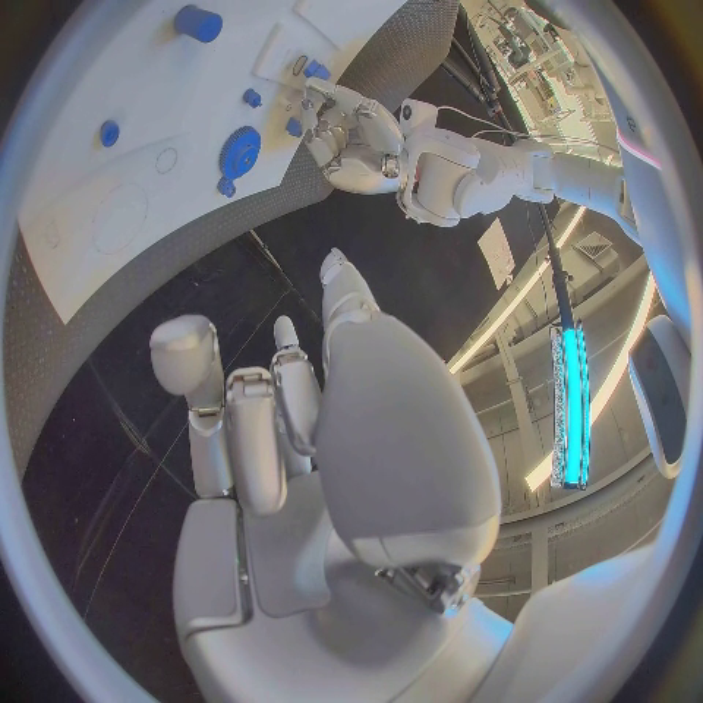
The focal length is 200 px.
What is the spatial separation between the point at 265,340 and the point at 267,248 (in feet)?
1.345

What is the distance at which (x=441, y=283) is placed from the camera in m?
1.013

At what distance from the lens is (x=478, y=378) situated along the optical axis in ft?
8.439

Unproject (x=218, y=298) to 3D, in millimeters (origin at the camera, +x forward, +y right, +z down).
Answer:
(737, -543, -177)

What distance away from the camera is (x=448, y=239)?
0.943 m

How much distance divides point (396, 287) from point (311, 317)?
48.2 centimetres

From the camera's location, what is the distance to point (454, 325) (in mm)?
1080

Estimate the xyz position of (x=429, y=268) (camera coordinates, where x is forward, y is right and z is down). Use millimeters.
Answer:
(995, 467, -356)

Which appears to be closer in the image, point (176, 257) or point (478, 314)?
point (176, 257)

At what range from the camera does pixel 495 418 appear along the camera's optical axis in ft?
7.494

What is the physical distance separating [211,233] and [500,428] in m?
3.275

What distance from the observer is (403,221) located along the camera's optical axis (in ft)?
3.030

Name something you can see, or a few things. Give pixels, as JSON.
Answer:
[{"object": "bright cyan light strip", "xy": [571, 404]}]

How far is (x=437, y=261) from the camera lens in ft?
3.217

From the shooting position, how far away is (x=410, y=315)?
107.2 centimetres

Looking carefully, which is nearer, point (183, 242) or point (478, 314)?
point (183, 242)

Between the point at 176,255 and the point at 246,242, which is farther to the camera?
the point at 246,242

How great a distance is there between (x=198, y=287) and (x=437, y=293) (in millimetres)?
1186
